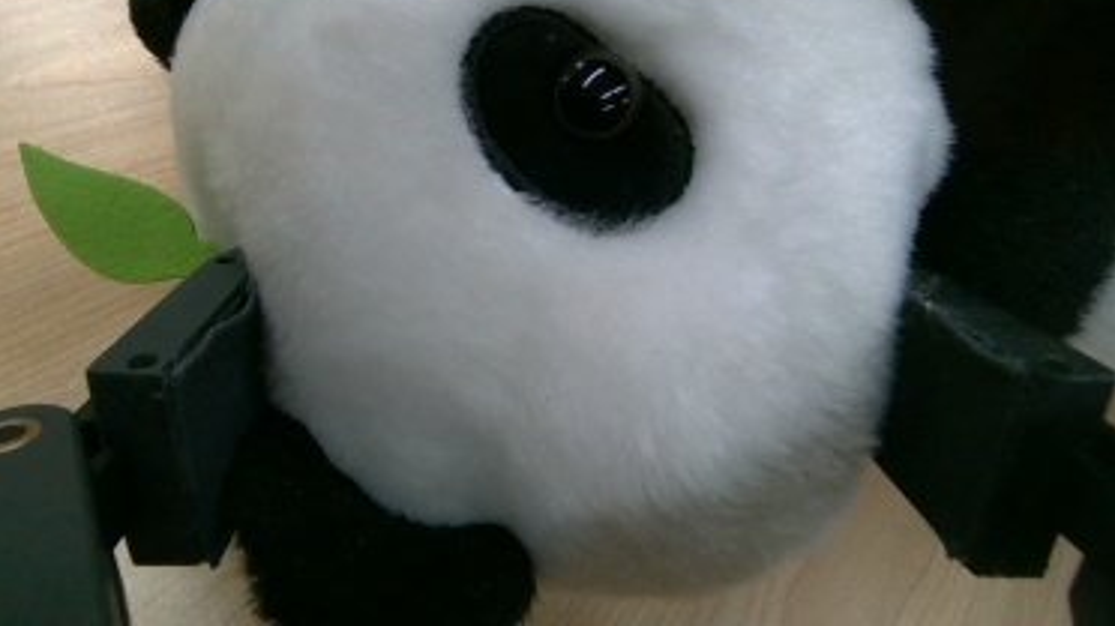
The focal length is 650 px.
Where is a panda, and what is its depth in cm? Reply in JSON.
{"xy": [561, 124], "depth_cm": 7.6}
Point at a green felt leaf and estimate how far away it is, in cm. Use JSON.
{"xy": [121, 226], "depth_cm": 14.1}
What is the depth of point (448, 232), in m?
0.075
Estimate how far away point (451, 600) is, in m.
0.074
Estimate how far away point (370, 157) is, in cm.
7.6
